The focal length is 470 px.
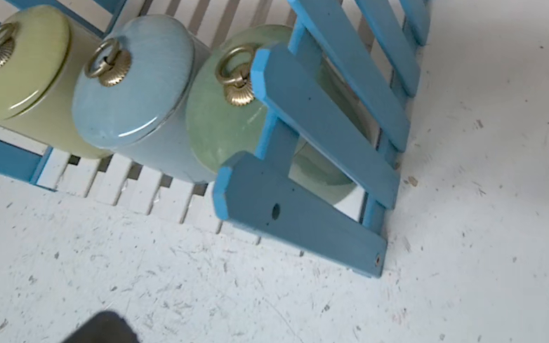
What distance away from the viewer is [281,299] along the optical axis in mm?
321

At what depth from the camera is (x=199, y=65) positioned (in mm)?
285

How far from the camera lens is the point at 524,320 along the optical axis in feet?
0.832

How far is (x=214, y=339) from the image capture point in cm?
33.5

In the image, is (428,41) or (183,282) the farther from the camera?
(183,282)

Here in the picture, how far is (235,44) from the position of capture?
0.247 m

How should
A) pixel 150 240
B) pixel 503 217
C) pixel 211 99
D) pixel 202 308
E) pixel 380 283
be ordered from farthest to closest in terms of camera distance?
pixel 150 240 → pixel 202 308 → pixel 380 283 → pixel 503 217 → pixel 211 99

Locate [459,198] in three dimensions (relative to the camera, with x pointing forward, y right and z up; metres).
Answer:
(0.283, 0.114, -0.015)

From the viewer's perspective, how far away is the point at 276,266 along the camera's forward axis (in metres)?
0.328

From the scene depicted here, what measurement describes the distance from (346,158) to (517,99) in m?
0.134

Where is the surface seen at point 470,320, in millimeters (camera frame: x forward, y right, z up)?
(266, 109, -76)

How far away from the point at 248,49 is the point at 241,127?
0.126 ft

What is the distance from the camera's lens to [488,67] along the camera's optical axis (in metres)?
0.293

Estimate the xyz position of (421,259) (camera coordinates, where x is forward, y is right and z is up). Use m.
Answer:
(0.286, 0.089, -0.048)

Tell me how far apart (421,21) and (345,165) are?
13.8 cm

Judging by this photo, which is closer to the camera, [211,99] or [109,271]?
[211,99]

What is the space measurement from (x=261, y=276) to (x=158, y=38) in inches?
6.13

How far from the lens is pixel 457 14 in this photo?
31.3cm

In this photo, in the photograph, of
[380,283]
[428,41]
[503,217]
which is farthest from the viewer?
[428,41]

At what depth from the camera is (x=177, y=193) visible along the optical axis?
0.358m

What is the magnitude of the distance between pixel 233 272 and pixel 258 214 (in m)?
0.176

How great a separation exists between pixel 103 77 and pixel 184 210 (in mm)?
110
